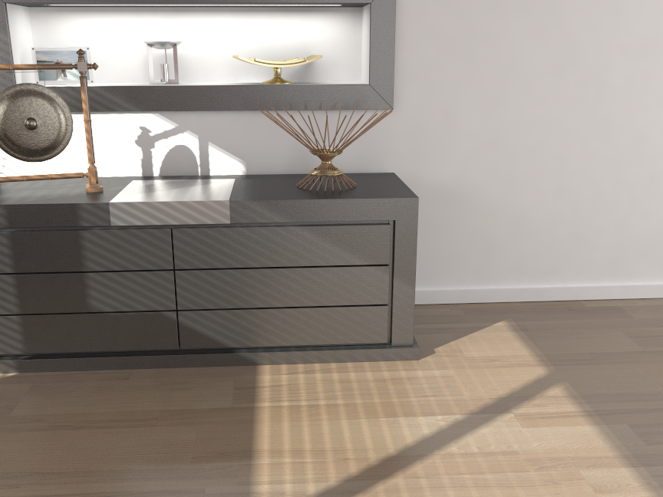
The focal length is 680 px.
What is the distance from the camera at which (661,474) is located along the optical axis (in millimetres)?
1837

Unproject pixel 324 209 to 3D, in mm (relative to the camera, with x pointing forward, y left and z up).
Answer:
(2336, 25, 133)

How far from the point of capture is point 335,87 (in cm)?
276

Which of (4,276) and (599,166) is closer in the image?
(4,276)

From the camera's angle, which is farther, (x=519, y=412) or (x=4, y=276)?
(x=4, y=276)

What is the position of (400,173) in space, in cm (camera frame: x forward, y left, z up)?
(290, -29, 32)

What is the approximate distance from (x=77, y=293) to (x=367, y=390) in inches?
41.5

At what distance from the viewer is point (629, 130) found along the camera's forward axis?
293 centimetres

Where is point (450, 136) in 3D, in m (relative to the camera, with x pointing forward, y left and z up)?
(2.87, -0.50, 0.47)

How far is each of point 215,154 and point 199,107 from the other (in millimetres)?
200

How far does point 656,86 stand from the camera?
288 centimetres

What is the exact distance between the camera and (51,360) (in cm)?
239

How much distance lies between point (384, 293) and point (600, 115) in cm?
127

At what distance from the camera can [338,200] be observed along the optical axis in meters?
2.33

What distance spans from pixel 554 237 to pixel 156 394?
1836 mm

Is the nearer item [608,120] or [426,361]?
[426,361]

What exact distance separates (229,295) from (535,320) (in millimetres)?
1319

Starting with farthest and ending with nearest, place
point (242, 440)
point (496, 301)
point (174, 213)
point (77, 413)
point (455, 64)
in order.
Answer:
point (496, 301), point (455, 64), point (174, 213), point (77, 413), point (242, 440)

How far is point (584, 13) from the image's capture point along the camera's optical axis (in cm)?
277

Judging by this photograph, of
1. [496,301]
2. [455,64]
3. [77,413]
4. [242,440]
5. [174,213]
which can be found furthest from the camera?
[496,301]

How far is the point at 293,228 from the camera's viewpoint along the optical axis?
7.70 feet

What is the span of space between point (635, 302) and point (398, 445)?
1.66 m

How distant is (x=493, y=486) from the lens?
178cm
